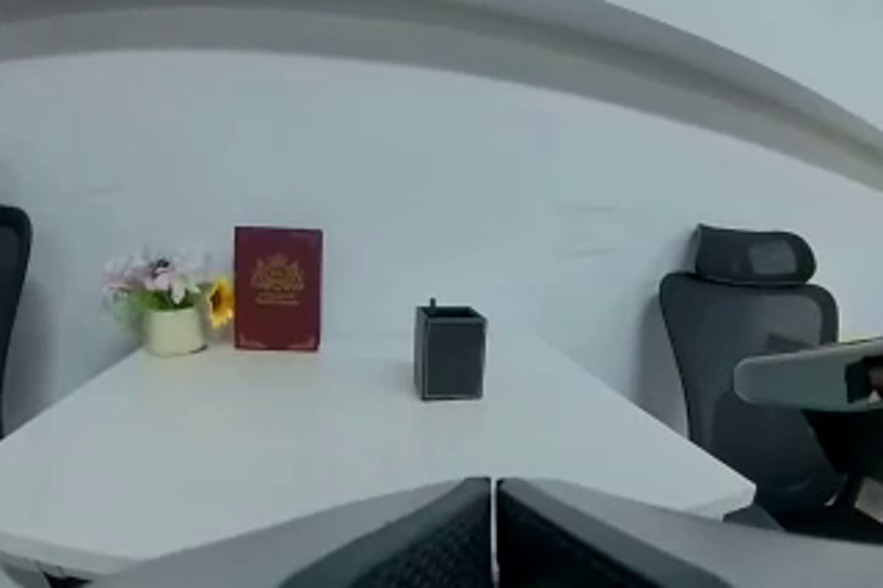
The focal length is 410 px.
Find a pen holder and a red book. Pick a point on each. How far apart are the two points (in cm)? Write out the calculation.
Pen holder: pixel (453, 354), depth ~ 55.4 cm
Red book: pixel (277, 291), depth ~ 68.8 cm
Offset across the image ~ 33.8 cm
Depth offset = 68.8 - 55.4 = 13.4 cm
Total distance = sqrt(offset across the image**2 + depth offset**2) = sqrt(33.8**2 + 13.4**2) = 36.4 cm
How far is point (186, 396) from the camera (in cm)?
47.5
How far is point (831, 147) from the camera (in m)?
1.221
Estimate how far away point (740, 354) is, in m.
0.879
